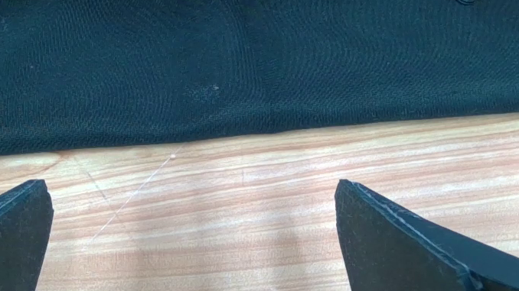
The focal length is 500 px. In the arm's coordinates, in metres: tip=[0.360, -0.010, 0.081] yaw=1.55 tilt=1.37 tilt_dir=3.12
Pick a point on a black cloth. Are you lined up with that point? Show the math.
Black cloth: pixel (52, 64)
Where the gripper would land if lowered vertically: (195, 254)
Error right in the picture ≈ -0.068 m
Error up in the picture ≈ 0.086 m
Picture right, in the arm's axes = (cos(yaw), sin(yaw)) = (cos(1.55), sin(1.55)) = (0.021, 1.000)
Picture up, in the arm's axes = (-sin(yaw), cos(yaw)) = (-1.000, 0.021)
Move = error right * picture right + error up * picture up = -0.068 * (0.021, 1.000) + 0.086 * (-1.000, 0.021) = (-0.087, -0.066) m
New position = tip + move = (0.360, -0.010) + (-0.087, -0.066) = (0.273, -0.076) m
Length of the move = sqrt((-0.087)^2 + (-0.066)^2) = 0.109 m
Lined up (within 0.02 m)? 0.109 >= 0.02, so no
